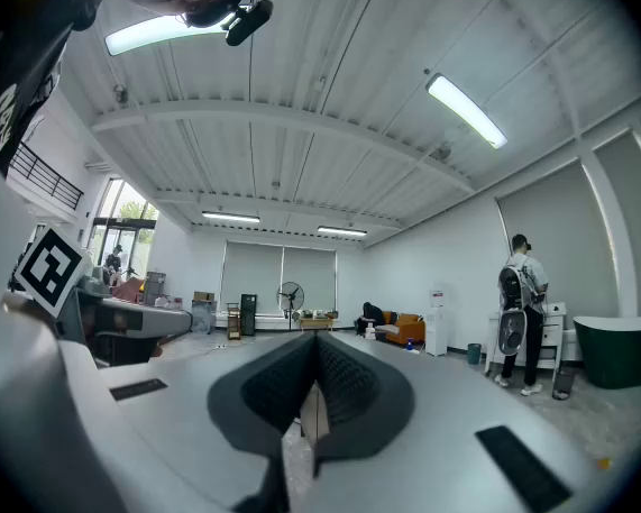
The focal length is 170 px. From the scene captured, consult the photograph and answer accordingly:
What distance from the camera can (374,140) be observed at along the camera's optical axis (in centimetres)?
153.1

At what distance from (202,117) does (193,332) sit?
4201 millimetres

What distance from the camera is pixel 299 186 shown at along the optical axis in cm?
272.5

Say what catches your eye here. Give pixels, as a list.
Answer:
- person (518,309)

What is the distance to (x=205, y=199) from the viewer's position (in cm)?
274.8

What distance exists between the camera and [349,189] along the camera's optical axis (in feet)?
9.06

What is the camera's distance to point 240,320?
3.77 metres

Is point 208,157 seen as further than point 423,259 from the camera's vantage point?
No

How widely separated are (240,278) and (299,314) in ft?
6.25

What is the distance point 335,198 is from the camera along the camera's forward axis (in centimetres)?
306.6

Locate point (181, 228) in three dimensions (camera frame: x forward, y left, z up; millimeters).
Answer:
(3784, 3759, 734)

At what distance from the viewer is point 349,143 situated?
5.842 ft

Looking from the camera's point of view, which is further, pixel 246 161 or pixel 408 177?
pixel 408 177

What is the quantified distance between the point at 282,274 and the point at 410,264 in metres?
3.40

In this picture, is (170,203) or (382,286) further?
(382,286)

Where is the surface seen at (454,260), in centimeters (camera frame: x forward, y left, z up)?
(266.1, -246.0, -9.8)

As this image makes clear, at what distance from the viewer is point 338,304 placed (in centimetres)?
501.2

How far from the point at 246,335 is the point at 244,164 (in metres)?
3.69
